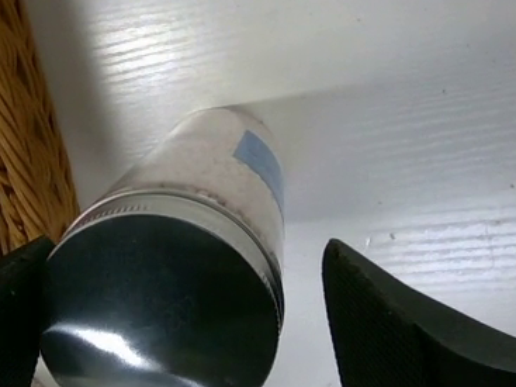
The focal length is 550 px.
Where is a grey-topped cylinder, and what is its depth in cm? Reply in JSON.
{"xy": [166, 299], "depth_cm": 11.8}
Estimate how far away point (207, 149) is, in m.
0.173
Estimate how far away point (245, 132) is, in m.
0.218
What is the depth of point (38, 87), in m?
0.251
